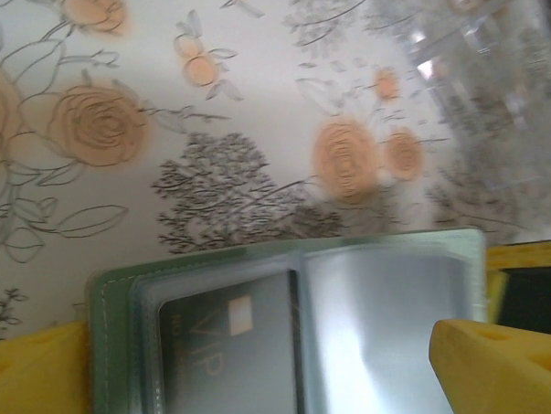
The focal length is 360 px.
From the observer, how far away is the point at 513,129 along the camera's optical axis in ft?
0.848

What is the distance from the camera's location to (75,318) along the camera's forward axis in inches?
4.17

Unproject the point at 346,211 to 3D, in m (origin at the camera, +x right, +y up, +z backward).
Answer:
(0.033, -0.002, -0.166)

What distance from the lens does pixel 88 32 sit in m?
0.114

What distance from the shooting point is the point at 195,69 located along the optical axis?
132 millimetres

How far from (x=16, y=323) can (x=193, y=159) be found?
0.237ft

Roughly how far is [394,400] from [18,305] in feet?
0.443

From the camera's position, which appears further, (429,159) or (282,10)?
(429,159)

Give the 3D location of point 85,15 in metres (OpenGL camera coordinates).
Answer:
(-0.062, 0.062, -0.114)

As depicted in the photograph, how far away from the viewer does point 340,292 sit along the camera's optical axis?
137 mm

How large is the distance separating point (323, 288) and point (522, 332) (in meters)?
0.067

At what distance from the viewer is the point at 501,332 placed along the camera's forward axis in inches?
3.21

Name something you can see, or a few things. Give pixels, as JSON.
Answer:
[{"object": "black credit card", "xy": [226, 358]}]

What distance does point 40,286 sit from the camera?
10.2 cm

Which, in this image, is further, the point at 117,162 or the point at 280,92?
the point at 280,92

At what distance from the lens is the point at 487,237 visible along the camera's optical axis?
22.7cm

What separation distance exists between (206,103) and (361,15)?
10.5cm

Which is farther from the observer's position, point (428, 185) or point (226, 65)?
point (428, 185)
